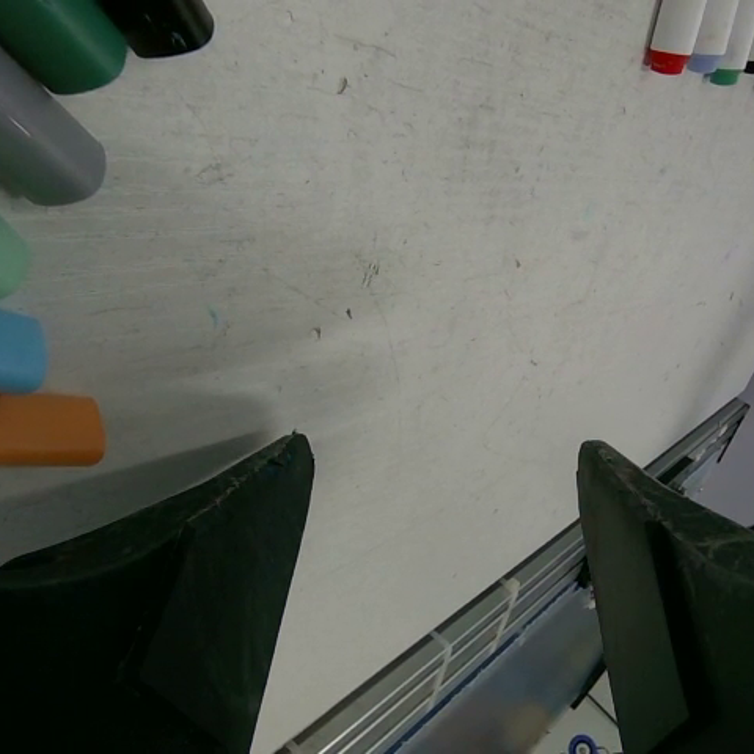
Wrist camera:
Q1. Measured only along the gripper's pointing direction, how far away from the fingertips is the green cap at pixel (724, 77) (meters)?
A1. 0.16 meters

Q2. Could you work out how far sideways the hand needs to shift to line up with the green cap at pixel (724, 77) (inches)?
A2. right 4 inches

